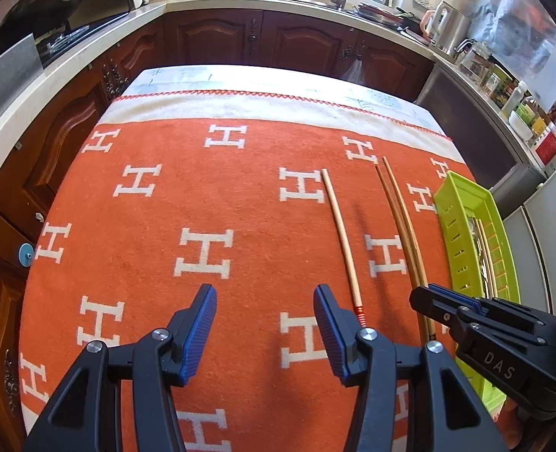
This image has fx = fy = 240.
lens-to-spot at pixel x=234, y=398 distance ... 13.4 centimeters
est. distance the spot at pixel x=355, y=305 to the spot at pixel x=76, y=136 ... 51.8 centimeters
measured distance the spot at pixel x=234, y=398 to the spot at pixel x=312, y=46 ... 96.4 centimeters
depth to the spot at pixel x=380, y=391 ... 5.0 centimeters
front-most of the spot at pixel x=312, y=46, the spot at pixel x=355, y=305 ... the spot at pixel x=355, y=305
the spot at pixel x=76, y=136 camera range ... 30.1 centimeters
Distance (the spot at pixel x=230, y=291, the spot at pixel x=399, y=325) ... 15.2 centimeters
